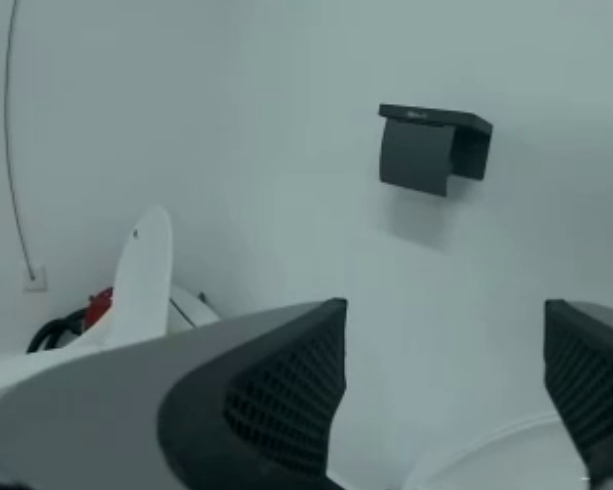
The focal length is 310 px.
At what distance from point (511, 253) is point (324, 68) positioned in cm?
61.2

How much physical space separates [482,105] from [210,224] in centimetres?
101.8

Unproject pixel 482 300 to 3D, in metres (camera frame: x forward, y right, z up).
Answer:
(0.482, 0.286, -0.110)

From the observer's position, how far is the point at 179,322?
2.300 ft

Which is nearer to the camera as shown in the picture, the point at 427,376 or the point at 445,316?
the point at 445,316

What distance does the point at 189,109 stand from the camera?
47.75 inches

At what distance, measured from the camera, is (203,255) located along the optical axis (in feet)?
4.169

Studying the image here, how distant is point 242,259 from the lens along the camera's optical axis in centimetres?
104.8

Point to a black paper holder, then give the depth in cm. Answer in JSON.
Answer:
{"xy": [433, 148], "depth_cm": 41.2}

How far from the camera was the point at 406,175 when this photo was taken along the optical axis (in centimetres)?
46.1

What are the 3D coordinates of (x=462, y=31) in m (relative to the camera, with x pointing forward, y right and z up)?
(0.427, 0.259, 0.390)

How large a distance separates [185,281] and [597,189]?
1.413m

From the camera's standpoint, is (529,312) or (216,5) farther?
(216,5)

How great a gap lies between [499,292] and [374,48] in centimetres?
57.0

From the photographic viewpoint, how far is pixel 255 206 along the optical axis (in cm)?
96.9

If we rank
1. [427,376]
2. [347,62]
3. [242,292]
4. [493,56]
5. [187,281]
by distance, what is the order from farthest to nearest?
[187,281], [242,292], [347,62], [427,376], [493,56]

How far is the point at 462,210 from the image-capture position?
0.487 metres

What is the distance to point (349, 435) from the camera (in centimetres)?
80.4
